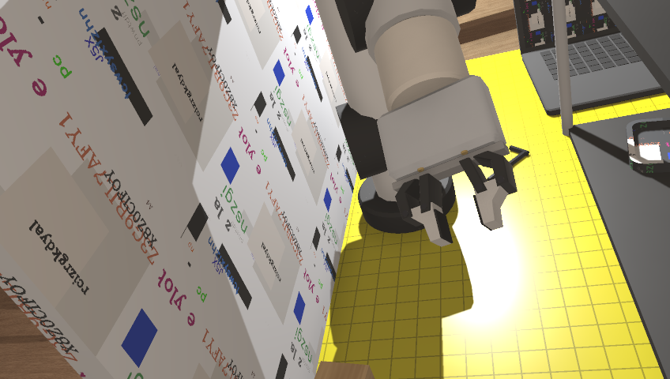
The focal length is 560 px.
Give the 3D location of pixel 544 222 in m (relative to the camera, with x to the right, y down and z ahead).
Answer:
(0.250, 0.039, 0.664)

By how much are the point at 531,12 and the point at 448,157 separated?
0.689 m

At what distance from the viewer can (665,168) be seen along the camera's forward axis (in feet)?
2.139

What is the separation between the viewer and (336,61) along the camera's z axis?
2.112ft

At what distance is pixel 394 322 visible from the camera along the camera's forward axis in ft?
1.997

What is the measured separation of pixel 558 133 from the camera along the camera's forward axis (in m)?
0.797

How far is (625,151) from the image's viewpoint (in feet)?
2.318

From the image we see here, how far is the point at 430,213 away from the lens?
0.395 meters

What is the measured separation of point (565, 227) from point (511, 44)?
1.401 meters

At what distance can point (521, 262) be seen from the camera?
62.4 cm

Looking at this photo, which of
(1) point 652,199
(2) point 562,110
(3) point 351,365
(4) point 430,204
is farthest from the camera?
(2) point 562,110

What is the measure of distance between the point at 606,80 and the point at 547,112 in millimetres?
107

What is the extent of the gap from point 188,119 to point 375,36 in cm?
15.9

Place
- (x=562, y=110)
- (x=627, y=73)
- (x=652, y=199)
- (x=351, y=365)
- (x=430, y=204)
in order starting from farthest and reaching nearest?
(x=627, y=73) → (x=562, y=110) → (x=652, y=199) → (x=430, y=204) → (x=351, y=365)

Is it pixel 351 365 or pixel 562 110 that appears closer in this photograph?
pixel 351 365

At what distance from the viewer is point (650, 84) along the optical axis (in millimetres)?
806

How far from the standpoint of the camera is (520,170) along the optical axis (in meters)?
0.756

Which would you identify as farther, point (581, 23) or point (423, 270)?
point (581, 23)

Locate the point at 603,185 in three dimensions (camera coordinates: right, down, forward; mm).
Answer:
(321, -5, 669)

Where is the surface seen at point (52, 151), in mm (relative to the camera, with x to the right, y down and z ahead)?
(-145, -20, 286)

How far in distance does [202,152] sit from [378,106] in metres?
0.275

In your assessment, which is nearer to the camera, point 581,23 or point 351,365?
point 351,365

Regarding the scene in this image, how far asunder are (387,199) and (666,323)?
34.0 cm
